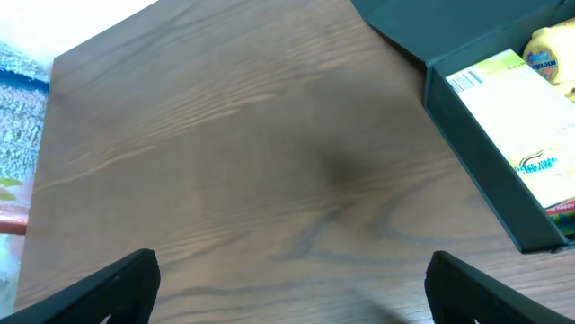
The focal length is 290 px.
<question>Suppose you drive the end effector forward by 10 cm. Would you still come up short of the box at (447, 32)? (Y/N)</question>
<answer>Y.</answer>
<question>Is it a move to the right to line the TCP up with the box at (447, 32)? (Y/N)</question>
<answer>Y.</answer>
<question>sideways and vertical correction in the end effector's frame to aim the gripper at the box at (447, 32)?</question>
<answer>Right by 19.7 cm and up by 5.8 cm.</answer>
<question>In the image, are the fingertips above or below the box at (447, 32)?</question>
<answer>Below.</answer>
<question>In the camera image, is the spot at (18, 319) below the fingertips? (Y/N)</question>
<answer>Y.</answer>
